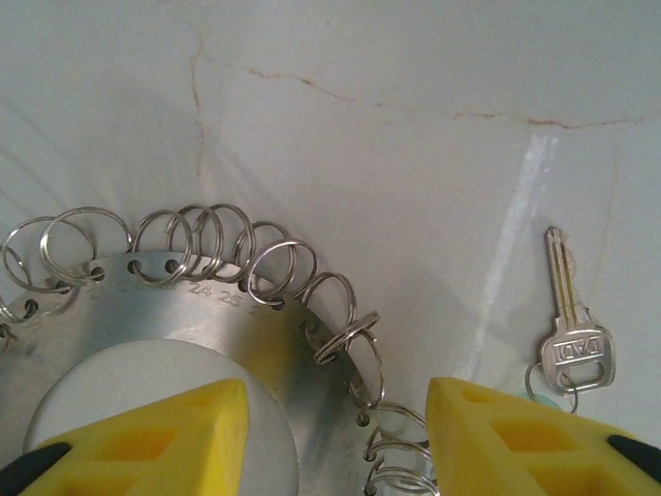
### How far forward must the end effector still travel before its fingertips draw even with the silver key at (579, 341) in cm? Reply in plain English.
The fingertips would draw even with the silver key at (579, 341) after a forward move of 3.3 cm.

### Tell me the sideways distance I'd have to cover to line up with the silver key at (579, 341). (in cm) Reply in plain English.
Relative to the jaws, the side-to-side position of the silver key at (579, 341) is 7.7 cm right.

